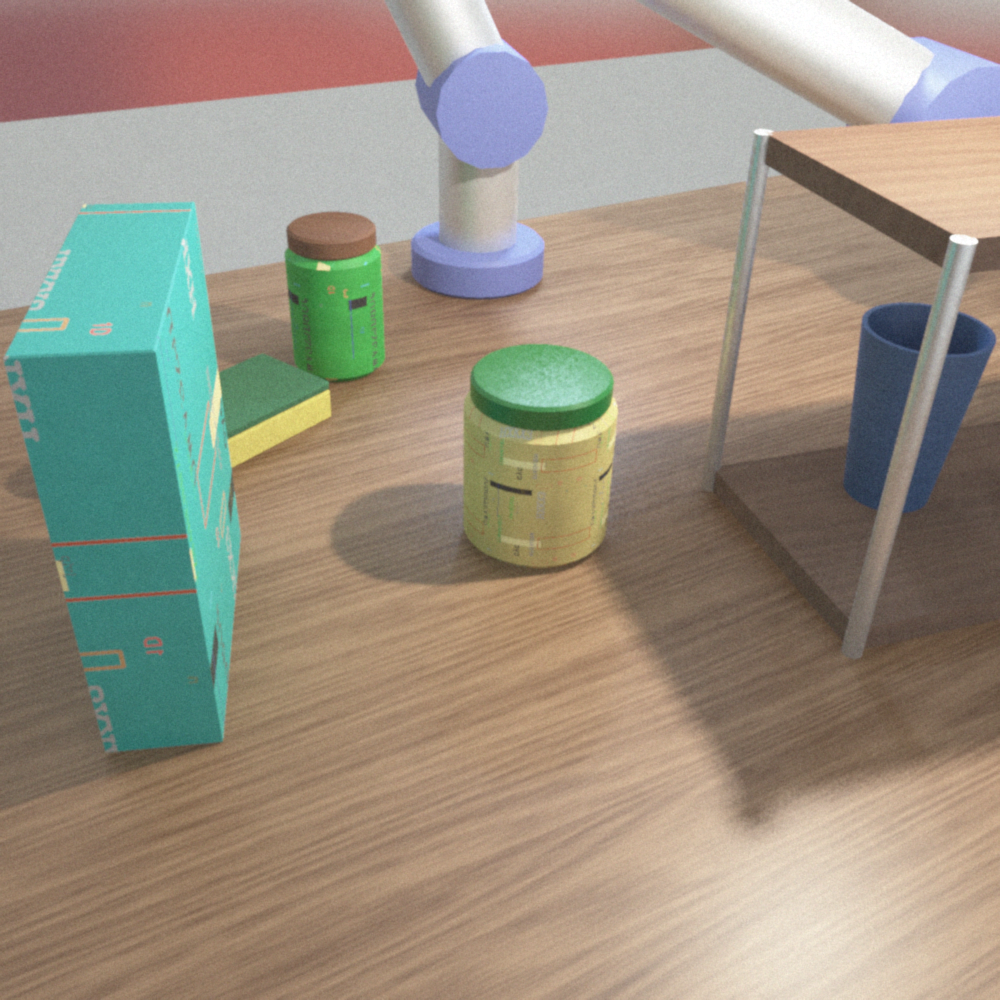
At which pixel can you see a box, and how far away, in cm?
(135, 469), 42.0 cm

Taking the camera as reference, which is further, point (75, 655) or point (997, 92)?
point (997, 92)

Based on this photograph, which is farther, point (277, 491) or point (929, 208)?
point (277, 491)

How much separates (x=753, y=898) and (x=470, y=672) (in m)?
0.18

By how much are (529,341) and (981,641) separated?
0.43 metres

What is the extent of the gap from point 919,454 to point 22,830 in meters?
0.51

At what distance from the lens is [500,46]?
2.807ft

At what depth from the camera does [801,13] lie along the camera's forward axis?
29.89 inches

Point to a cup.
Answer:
[890, 393]

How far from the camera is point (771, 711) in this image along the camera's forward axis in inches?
20.98

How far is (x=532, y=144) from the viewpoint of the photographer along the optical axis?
0.89m

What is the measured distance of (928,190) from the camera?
19.60 inches

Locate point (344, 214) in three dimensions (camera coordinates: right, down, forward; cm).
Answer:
(-11.5, -21.1, 79.3)

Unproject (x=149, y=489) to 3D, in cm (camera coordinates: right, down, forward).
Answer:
(-13.9, -0.4, 42.6)

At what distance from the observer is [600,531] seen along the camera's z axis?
0.63m

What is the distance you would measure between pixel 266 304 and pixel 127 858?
22.58 inches

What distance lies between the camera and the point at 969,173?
1.711ft

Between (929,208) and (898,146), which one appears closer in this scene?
(929,208)

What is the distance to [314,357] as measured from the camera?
31.37 inches
